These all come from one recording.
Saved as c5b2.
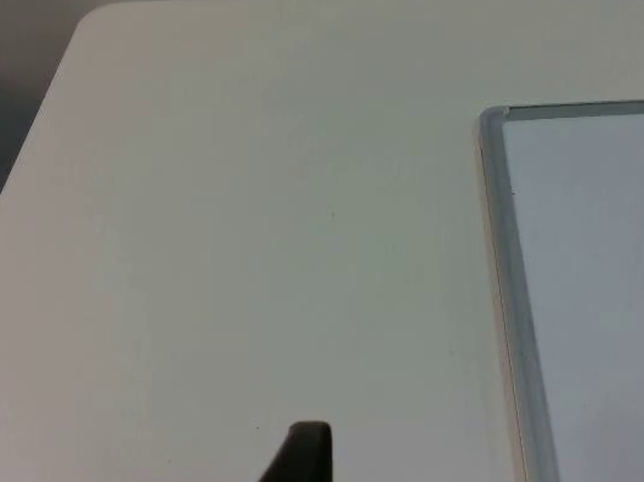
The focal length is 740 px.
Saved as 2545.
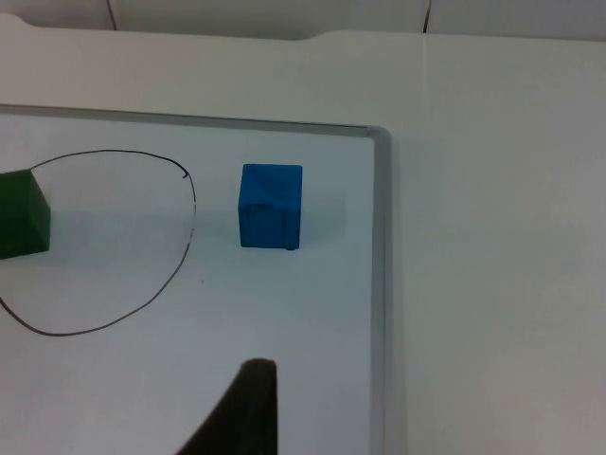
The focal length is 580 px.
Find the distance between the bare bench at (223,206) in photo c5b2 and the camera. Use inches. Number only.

21.7

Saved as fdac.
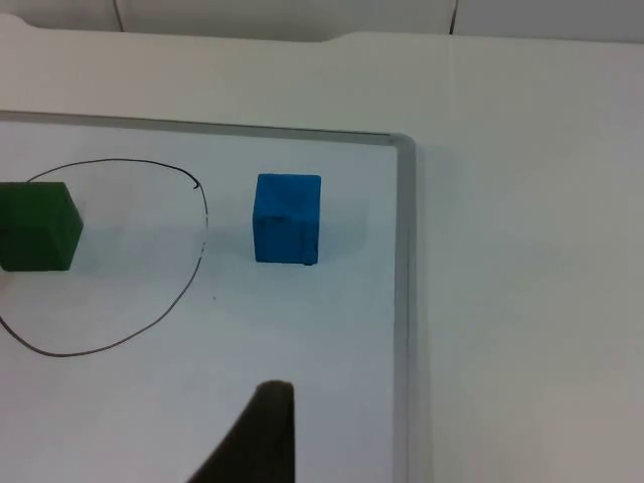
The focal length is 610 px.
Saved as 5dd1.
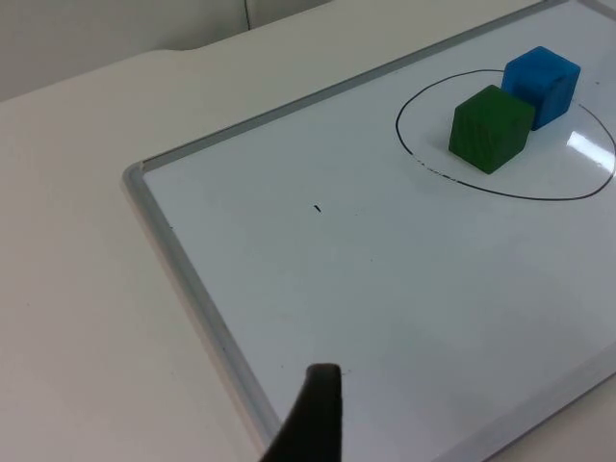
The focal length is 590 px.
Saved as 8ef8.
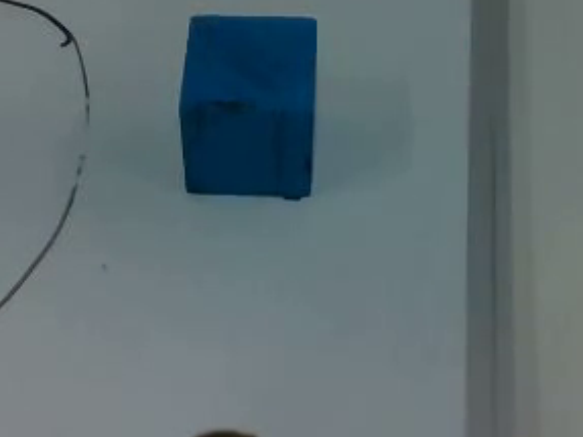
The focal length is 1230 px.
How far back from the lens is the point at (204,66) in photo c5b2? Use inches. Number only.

26.6

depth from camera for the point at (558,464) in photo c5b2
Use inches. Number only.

15.5

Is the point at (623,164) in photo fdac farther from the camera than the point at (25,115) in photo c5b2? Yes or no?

no

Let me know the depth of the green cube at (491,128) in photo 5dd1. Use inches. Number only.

20.1

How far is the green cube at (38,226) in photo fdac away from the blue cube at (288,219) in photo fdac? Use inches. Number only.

7.0

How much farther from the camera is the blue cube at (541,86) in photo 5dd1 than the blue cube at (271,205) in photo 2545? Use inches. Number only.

3.7

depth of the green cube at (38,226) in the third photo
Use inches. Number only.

17.3

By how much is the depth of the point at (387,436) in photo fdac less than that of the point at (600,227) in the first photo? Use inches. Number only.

4.6

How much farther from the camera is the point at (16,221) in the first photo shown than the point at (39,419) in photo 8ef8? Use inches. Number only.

5.2

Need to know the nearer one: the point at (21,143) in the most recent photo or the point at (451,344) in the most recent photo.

point at (451,344) in the most recent photo

